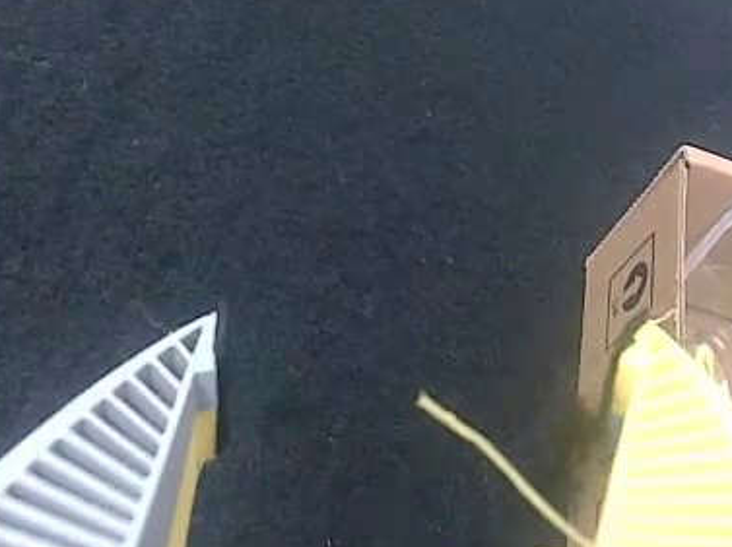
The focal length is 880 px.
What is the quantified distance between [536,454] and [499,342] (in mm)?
30

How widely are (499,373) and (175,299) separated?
0.083 metres

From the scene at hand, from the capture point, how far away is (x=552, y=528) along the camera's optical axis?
0.209 m

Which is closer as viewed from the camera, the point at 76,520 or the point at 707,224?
the point at 76,520

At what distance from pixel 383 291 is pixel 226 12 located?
0.104 meters

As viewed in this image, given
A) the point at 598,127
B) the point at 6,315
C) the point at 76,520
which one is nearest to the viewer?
the point at 76,520

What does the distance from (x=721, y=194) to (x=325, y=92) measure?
0.115m

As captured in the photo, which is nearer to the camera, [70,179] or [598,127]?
[70,179]

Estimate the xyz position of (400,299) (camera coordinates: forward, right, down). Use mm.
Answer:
(230, 9, 7)

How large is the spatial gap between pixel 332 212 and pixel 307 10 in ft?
0.257

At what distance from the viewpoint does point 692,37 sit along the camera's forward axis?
0.326m

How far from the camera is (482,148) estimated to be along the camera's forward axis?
0.267m

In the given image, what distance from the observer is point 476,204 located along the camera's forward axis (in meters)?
0.254

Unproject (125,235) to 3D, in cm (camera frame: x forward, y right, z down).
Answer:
(21.6, -6.0, -0.9)

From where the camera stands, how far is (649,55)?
12.34 inches

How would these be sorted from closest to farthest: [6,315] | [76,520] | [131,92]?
1. [76,520]
2. [6,315]
3. [131,92]

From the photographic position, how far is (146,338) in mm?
204

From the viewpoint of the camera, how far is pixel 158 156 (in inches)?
9.12

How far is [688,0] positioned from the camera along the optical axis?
13.33 inches

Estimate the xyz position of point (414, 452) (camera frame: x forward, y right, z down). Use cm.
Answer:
(21.0, 1.1, 4.2)

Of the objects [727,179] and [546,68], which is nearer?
[727,179]

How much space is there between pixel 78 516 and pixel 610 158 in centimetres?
22.8

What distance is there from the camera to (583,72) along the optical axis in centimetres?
29.9
